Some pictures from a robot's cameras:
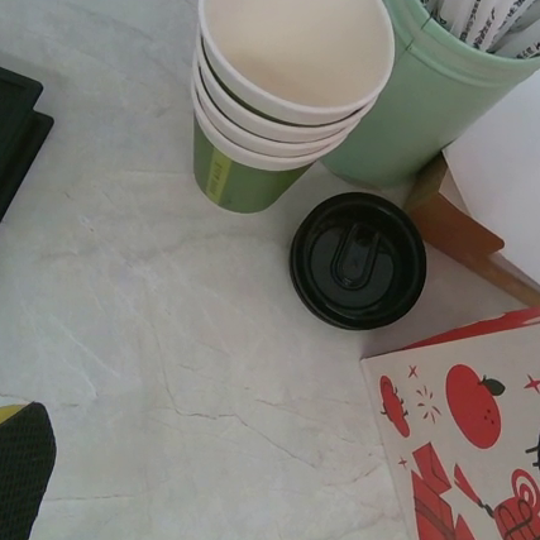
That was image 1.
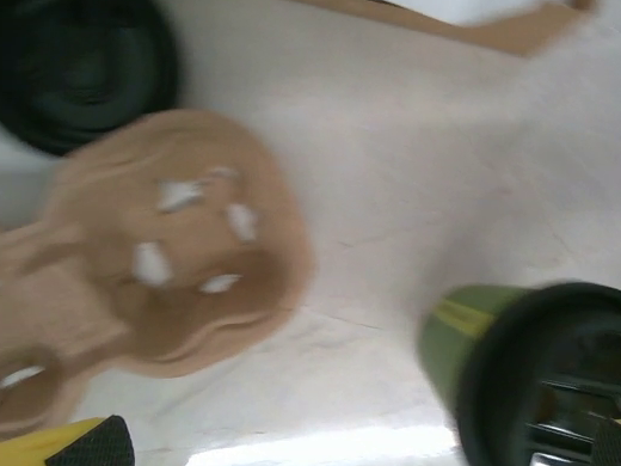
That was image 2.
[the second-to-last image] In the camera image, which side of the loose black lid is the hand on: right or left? Left.
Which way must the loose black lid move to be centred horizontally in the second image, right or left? Right.
